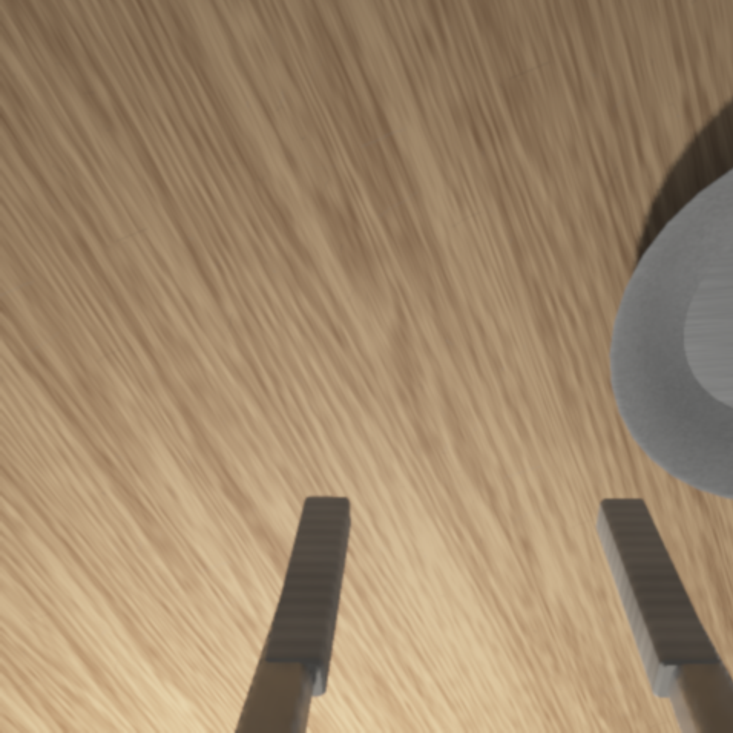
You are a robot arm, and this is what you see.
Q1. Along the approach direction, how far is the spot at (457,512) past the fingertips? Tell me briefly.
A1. Approximately 16.7 centimetres.

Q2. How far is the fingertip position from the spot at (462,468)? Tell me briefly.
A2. 21.1 centimetres in a straight line.

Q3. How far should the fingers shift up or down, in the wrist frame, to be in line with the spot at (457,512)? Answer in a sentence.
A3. Offset is 15.7 centimetres down.

